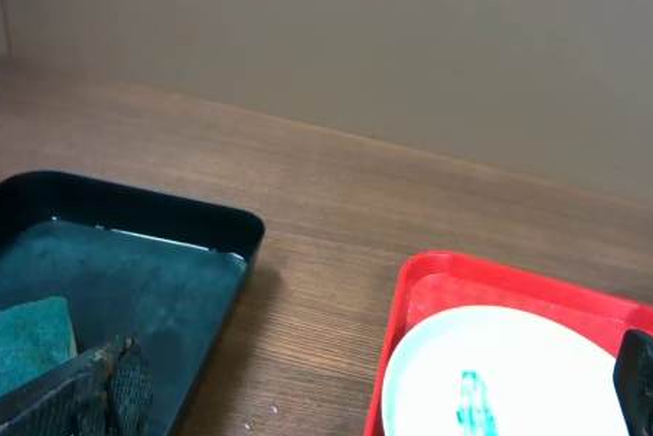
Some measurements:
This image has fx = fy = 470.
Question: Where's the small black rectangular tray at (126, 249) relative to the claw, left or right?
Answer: left

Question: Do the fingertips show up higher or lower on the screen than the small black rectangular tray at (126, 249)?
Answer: lower

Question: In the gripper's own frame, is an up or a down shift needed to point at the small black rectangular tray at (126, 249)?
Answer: down

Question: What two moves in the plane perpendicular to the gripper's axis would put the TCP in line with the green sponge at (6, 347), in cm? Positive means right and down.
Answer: [-18.5, 9.6]

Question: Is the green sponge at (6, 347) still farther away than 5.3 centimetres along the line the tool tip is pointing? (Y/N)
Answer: Y

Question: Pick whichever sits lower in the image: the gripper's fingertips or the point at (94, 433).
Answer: the point at (94, 433)

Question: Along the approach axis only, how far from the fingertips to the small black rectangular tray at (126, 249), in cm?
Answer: 21.8

